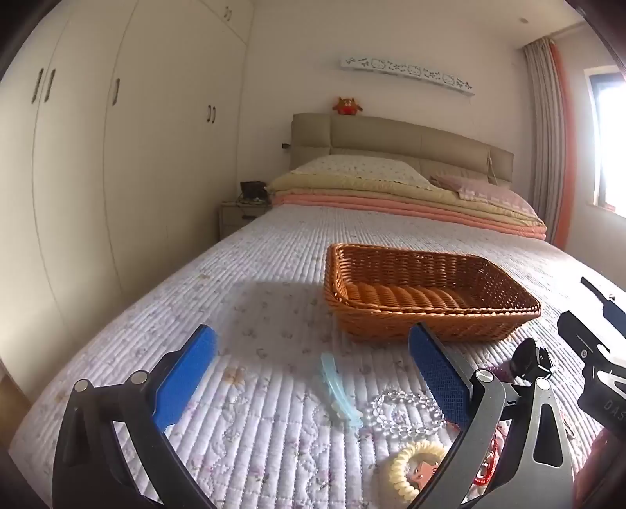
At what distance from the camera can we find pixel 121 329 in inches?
8.59

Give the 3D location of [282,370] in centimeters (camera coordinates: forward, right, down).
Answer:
(20.6, -2.8, 10.3)

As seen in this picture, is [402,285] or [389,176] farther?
[389,176]

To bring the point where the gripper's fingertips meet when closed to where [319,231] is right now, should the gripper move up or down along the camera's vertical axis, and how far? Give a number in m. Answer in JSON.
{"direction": "up", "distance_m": 0.114}

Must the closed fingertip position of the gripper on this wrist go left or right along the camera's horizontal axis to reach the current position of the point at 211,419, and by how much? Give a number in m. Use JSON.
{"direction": "left", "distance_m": 0.079}

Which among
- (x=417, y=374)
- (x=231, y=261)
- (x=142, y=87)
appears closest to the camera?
(x=417, y=374)

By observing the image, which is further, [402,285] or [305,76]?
[305,76]

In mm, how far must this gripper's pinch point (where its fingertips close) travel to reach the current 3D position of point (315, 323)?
156

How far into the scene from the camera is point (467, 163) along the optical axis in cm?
147.9

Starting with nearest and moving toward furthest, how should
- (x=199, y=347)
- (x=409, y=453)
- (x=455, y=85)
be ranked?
(x=199, y=347)
(x=409, y=453)
(x=455, y=85)

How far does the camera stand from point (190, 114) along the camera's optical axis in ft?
3.67

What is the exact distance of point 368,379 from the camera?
20.1 cm

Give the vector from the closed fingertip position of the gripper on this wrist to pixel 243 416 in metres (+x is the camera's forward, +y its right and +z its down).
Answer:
(0.023, -0.054, 0.087)

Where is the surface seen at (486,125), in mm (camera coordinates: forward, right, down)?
(1445, 1504, -1161)

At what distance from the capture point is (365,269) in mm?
366

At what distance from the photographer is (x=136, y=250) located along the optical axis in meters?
0.92

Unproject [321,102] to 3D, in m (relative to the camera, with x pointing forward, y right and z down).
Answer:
(1.618, 0.063, -1.239)

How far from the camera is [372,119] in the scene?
151.6cm

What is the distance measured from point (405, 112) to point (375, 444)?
6.704 feet

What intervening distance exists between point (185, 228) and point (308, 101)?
1.33 m

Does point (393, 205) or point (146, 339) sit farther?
point (393, 205)

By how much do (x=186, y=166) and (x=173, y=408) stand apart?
1.48 meters

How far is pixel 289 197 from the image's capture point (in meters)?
1.15

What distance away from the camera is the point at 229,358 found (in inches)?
8.37

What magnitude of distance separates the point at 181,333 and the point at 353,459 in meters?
0.22

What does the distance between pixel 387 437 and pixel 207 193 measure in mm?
1669

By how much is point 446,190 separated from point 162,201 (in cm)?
148.8
